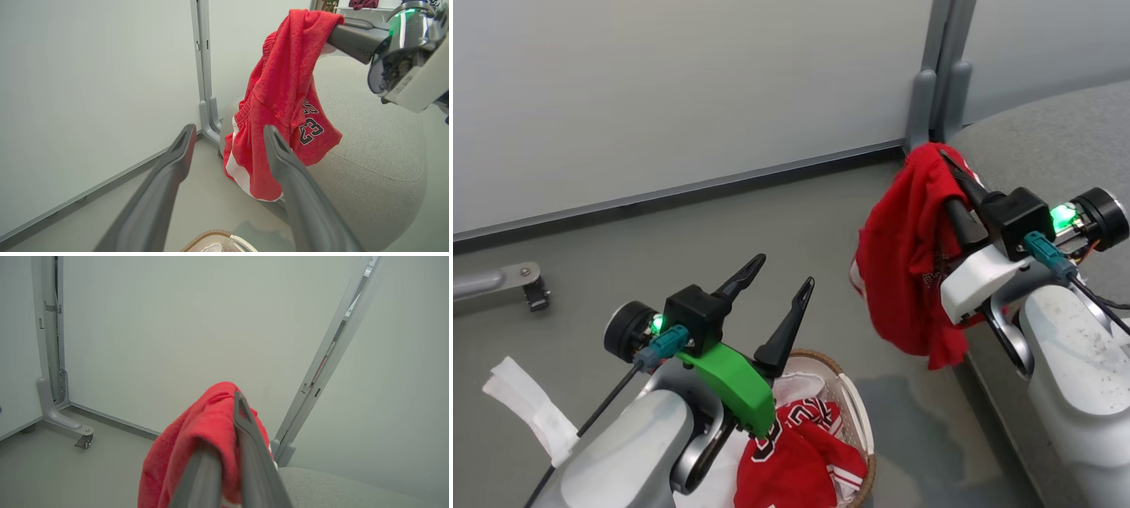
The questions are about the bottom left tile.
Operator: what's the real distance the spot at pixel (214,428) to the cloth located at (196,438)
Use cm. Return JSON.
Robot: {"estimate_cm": 0.8}
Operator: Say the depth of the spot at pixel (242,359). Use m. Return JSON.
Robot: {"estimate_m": 0.624}
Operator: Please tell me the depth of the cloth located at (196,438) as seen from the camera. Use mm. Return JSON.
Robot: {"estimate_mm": 73}
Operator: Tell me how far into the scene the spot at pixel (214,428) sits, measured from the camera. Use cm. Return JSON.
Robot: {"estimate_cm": 7.5}
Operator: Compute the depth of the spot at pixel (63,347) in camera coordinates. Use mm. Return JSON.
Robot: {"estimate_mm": 692}
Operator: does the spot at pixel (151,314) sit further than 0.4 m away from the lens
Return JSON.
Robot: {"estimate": true}
